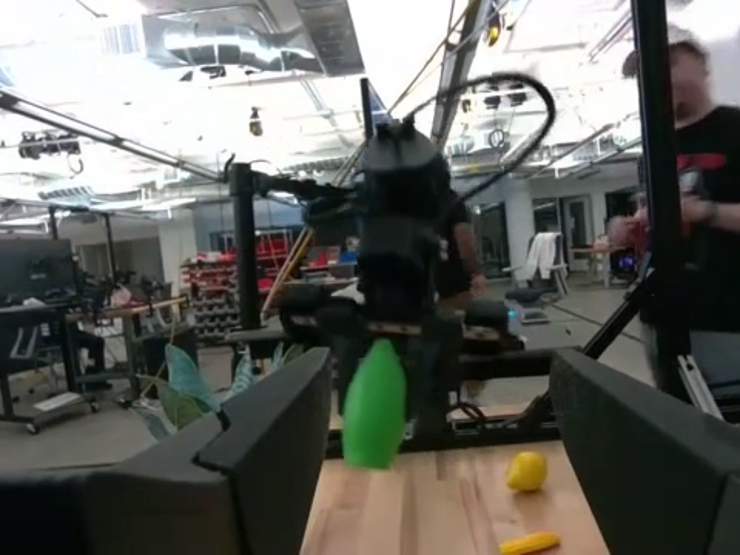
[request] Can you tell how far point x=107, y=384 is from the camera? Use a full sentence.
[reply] Point x=107, y=384 is at a depth of 3.639 m.
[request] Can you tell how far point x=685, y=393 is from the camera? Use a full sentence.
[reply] Point x=685, y=393 is at a depth of 0.651 m.
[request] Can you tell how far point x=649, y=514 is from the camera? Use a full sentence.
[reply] Point x=649, y=514 is at a depth of 0.068 m.
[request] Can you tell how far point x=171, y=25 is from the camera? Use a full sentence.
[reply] Point x=171, y=25 is at a depth of 3.294 m.
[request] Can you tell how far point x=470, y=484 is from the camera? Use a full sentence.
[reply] Point x=470, y=484 is at a depth of 0.583 m.
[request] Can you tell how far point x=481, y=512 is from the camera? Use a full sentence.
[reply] Point x=481, y=512 is at a depth of 0.520 m.
